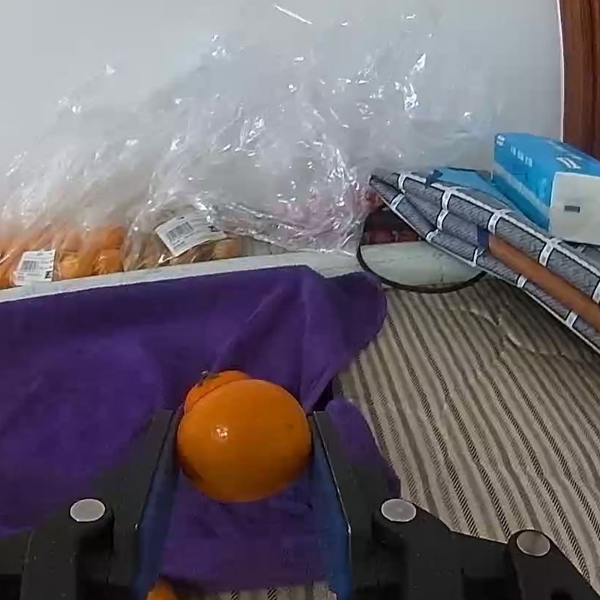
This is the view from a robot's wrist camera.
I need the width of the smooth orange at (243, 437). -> 1.2 in
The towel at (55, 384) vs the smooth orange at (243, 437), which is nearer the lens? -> the smooth orange
